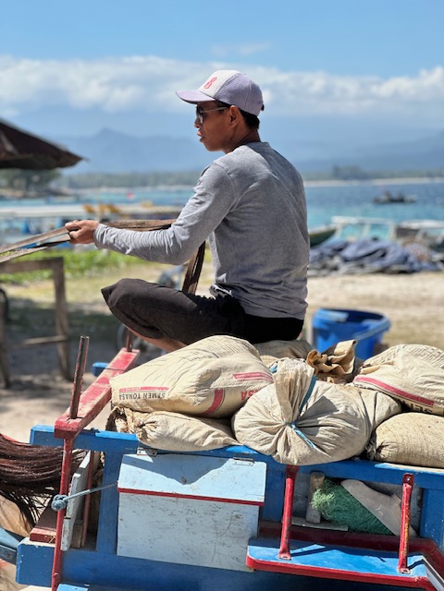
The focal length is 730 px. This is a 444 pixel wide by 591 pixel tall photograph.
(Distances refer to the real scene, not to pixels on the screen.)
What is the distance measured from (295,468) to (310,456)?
73 mm

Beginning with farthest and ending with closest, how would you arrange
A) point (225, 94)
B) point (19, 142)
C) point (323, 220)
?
point (323, 220)
point (19, 142)
point (225, 94)

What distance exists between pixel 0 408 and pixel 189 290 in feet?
12.0

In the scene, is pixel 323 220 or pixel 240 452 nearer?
pixel 240 452

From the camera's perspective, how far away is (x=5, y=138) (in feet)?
26.8

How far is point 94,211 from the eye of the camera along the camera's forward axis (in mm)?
30906

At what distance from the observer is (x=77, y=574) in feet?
7.85

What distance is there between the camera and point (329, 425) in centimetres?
226

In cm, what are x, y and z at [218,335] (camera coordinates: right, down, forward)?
(-1, 16, 289)

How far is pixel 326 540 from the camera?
2295 millimetres

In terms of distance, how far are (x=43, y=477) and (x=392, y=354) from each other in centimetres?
138

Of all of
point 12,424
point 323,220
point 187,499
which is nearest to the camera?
point 187,499

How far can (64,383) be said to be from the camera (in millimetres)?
7465

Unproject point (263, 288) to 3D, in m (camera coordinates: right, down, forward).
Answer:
(0.18, -0.03, 3.16)

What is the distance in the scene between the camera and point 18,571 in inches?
94.0

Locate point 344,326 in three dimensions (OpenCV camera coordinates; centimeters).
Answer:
(116, 29, 695)

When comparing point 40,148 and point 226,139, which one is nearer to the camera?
point 226,139

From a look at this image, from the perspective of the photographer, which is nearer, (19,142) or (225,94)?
(225,94)

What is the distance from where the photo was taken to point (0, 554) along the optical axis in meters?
2.66

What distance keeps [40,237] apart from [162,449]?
115 centimetres

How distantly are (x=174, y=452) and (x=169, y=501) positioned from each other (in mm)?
152

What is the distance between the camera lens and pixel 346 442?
88.2 inches

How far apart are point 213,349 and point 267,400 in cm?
33
